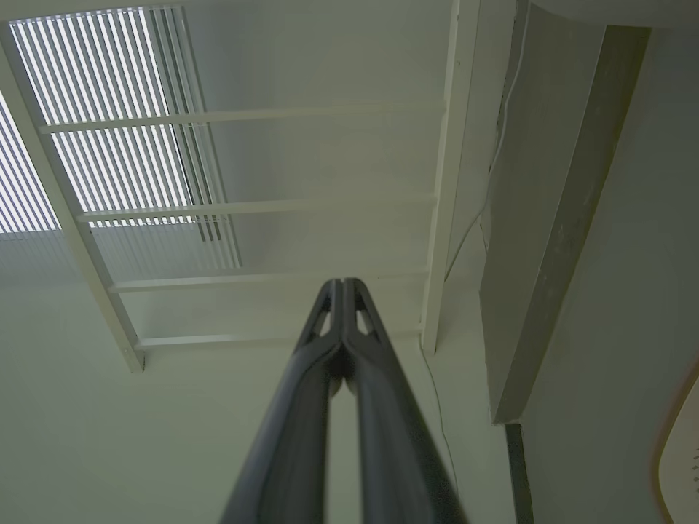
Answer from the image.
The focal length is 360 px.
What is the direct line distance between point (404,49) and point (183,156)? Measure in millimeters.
566 mm.
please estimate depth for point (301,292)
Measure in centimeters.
106.8 cm.
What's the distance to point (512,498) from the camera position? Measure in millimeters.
1010 mm.
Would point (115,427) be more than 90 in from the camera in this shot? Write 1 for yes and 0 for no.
0
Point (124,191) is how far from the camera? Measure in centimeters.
85.0 cm.
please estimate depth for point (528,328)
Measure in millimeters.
789 mm.
